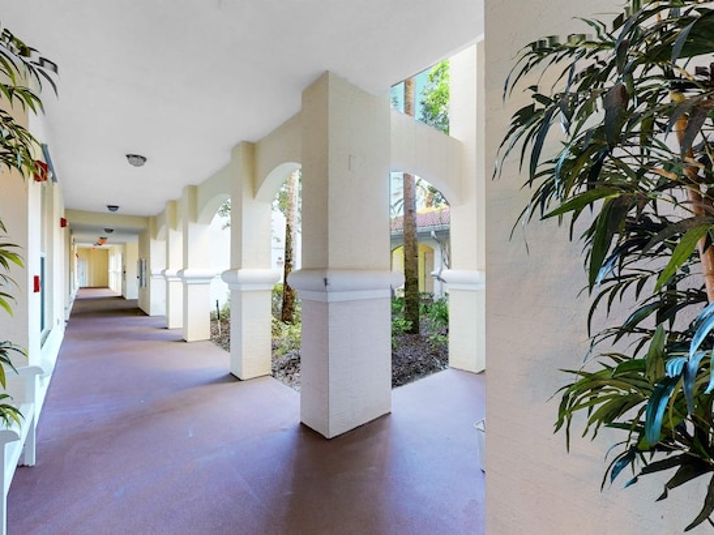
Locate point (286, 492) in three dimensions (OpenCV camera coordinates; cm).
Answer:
(-42, 134, 198)

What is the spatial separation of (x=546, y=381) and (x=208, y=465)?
2170 mm

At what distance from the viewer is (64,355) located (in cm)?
491

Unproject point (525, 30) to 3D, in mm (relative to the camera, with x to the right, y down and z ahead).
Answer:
(652, -923, 1339)

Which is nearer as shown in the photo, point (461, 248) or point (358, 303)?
point (358, 303)

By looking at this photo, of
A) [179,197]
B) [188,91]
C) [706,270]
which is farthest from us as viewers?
[179,197]

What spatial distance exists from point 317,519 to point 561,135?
2.11m

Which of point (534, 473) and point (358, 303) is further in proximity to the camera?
point (358, 303)

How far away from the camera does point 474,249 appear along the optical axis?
442cm

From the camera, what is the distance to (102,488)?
1982 mm

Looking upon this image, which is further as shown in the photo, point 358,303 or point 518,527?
point 358,303

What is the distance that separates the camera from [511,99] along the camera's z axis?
1397 millimetres

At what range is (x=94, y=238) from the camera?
1183 cm

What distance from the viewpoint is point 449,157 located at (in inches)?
167

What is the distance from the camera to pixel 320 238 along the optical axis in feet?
9.01

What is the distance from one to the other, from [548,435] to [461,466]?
123cm

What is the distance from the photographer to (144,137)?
3.72 metres

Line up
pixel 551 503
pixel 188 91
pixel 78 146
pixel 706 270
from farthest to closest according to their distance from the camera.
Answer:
pixel 78 146, pixel 188 91, pixel 551 503, pixel 706 270

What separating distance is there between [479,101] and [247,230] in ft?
10.7

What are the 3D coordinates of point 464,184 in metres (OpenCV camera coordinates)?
(1.38, -1.08, 4.44)

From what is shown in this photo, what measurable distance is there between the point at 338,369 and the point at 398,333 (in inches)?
130

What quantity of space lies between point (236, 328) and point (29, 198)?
2.35 metres

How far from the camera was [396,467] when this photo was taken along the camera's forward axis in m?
2.25
